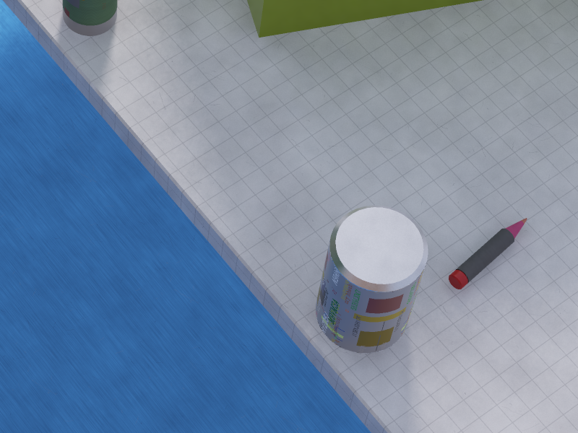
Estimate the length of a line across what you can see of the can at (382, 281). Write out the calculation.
Actual size ≈ 7.2 cm
Opposite edges: (324, 269), (417, 289)
Apparent size = √((417 - 324)² + (289 - 269)²) = 95 px
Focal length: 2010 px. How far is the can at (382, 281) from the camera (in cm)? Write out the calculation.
Distance = focal length · actual size / apparent size = 2010 · 7.2 / 95 = 152.3 cm
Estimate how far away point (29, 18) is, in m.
1.712
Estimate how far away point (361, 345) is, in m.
1.552
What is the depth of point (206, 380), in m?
2.230
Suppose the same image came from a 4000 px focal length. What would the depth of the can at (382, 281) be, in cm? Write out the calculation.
Distance = focal length · actual size / apparent size = 4000 · 7.2 / 95 = 303.2 cm
